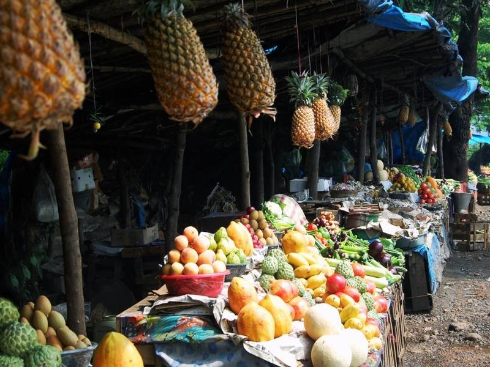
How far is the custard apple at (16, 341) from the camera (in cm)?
289.1
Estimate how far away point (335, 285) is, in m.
4.781
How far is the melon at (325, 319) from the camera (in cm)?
391.6
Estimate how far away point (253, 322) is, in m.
3.641
